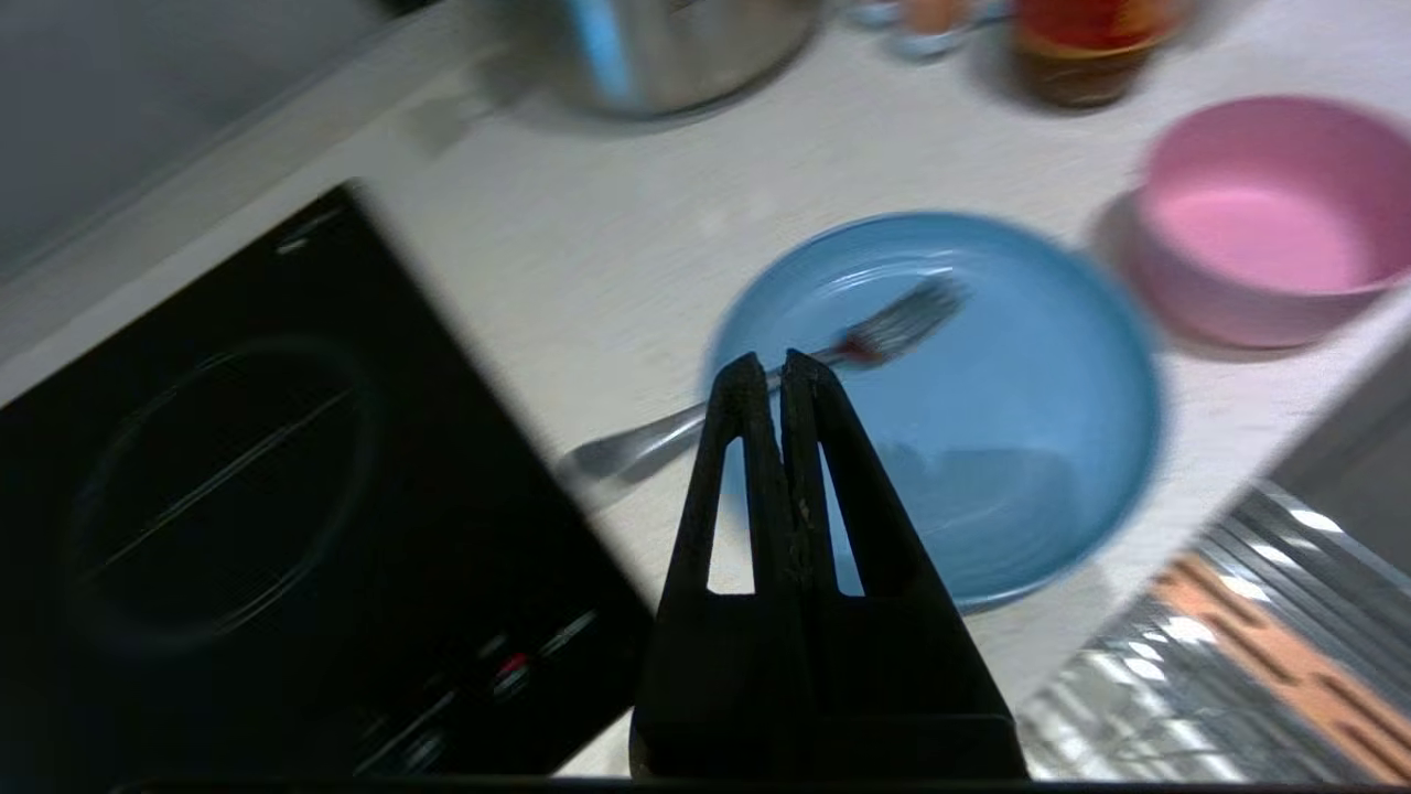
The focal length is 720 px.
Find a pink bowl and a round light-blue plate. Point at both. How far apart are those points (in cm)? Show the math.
Pink bowl: pixel (1268, 222), depth ≈ 33.8 cm
Round light-blue plate: pixel (992, 440), depth ≈ 32.3 cm
Offset in the image plane ≈ 17.4 cm
Depth offset = 33.8 - 32.3 = 1.5 cm
Total distance = √(offset in the image plane² + depth offset²) = √(17.4² + 1.5²) = 17.5 cm
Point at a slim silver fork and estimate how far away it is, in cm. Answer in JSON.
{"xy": [881, 325], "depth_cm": 36.5}
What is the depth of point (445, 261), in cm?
46.7
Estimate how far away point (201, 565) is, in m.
0.388
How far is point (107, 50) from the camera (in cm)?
44.5
